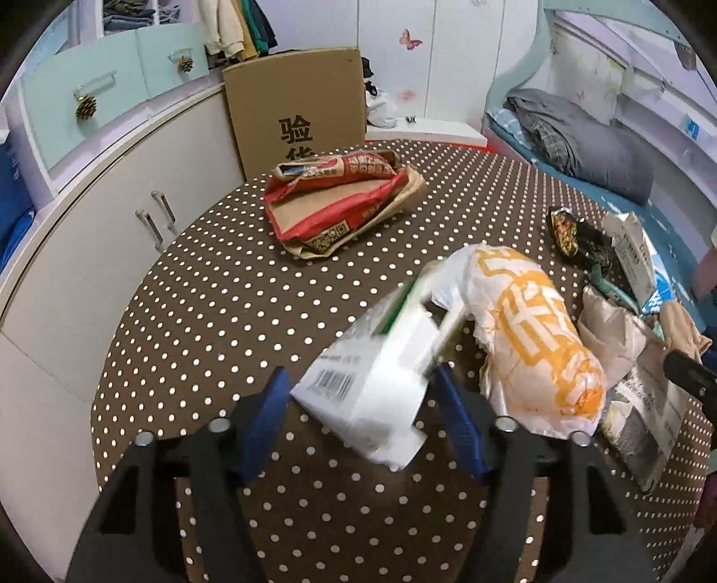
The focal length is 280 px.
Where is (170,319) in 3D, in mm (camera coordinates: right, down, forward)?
(-129, 13, 153)

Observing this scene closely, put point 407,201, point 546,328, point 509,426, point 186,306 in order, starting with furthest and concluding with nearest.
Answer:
point 407,201 → point 186,306 → point 546,328 → point 509,426

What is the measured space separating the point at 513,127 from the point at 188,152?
150.2 cm

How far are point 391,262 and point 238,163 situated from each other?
3.062 feet

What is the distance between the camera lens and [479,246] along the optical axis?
0.148 metres

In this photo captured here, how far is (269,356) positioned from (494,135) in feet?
5.454

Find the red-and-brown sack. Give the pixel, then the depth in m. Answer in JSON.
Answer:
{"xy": [341, 202], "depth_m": 0.164}

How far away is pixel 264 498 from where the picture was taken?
96 mm

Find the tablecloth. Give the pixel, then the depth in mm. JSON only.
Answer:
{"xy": [215, 315], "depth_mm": 155}

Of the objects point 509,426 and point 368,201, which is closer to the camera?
point 509,426

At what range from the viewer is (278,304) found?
15.9 centimetres

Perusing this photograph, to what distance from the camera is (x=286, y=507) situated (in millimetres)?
93

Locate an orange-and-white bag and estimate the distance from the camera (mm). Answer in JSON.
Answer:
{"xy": [533, 332], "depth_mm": 100}

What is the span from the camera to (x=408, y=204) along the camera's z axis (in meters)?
0.187

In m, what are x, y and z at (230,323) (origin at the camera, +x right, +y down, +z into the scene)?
(-0.078, 0.014, 0.152)

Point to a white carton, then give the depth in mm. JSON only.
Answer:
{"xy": [371, 382], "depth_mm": 95}

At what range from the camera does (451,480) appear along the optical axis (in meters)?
0.100

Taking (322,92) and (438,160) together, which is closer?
(438,160)

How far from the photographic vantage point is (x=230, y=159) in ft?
2.526

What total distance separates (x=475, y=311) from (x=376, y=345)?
0.168 ft

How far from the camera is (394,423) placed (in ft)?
0.292
